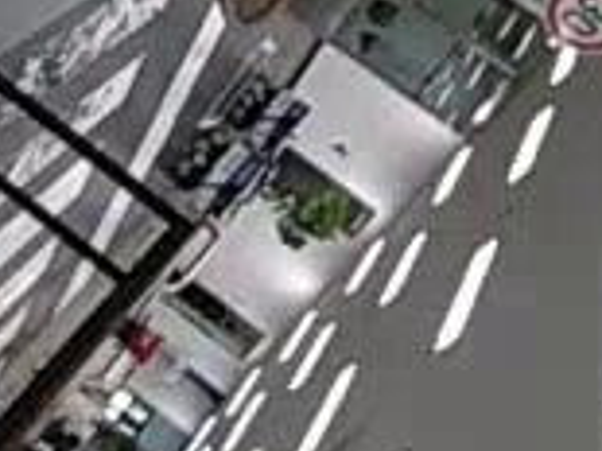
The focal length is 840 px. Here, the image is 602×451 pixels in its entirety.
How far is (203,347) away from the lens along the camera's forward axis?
1044.7 cm

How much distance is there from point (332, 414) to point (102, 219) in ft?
10.81

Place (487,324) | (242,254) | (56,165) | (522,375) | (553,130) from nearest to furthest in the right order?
(56,165) → (522,375) → (487,324) → (553,130) → (242,254)

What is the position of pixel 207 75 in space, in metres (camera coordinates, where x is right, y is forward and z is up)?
(-0.741, 6.531, 1.182)

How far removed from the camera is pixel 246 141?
8584 mm

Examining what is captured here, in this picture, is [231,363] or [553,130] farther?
[231,363]

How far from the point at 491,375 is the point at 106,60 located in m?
3.12

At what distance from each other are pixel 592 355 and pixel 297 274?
607.9 cm

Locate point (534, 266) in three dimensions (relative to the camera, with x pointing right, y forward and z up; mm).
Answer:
(1581, 6155, -265)

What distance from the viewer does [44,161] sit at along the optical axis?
158.49 inches

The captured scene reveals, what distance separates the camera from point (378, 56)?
1080.0 cm

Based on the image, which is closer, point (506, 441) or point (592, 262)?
point (506, 441)

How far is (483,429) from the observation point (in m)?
5.00

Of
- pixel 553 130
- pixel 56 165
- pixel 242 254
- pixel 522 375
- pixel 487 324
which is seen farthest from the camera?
pixel 242 254

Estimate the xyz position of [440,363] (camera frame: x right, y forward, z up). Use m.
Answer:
(0.992, 6.484, -0.995)

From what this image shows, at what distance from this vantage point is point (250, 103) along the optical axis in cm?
904.3

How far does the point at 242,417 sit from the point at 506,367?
5.53 metres

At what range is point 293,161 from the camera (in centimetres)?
1011.7

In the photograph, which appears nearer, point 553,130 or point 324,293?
point 553,130

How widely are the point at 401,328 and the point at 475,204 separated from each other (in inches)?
63.19

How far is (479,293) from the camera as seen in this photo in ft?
22.23

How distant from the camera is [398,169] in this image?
10.53m

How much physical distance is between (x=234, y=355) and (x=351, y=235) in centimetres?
204.6
